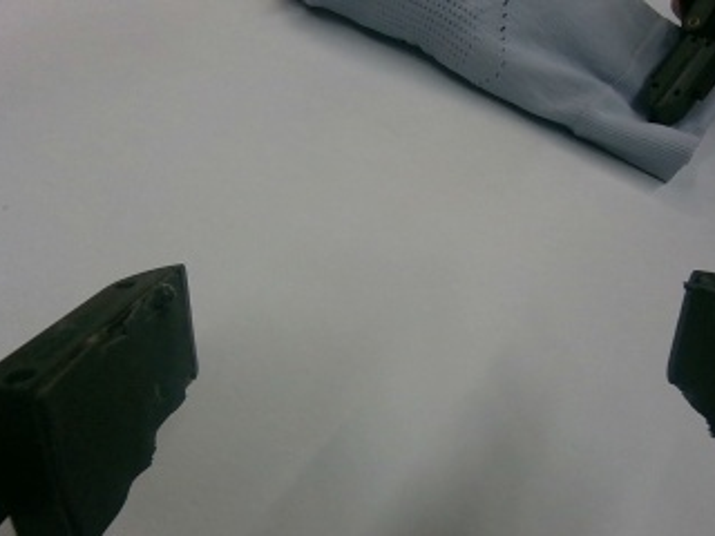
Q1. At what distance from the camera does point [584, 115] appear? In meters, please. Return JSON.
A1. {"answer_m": 0.242}

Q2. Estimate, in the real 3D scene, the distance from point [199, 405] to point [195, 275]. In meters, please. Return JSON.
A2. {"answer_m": 0.049}

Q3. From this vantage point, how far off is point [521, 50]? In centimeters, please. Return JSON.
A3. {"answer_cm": 24.9}

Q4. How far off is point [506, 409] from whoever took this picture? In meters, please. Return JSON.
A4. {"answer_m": 0.148}

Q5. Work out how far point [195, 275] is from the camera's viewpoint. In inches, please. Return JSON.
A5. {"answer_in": 6.8}

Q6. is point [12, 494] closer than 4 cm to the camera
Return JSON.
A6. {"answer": false}

